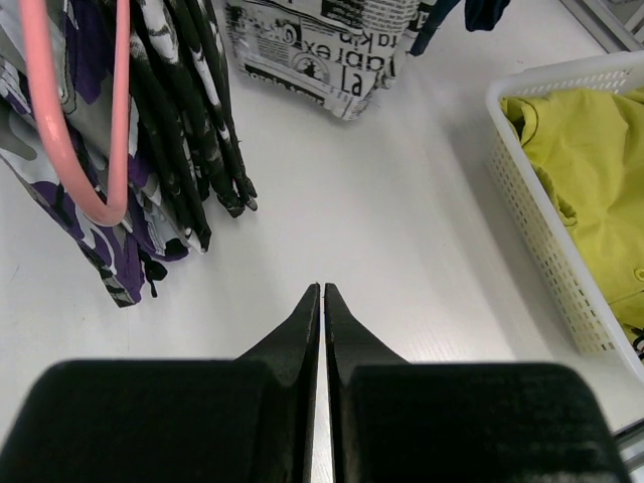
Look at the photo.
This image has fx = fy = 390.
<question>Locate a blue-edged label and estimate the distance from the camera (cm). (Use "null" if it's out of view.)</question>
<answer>null</answer>
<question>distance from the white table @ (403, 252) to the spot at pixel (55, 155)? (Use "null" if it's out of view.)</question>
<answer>40.6 cm</answer>
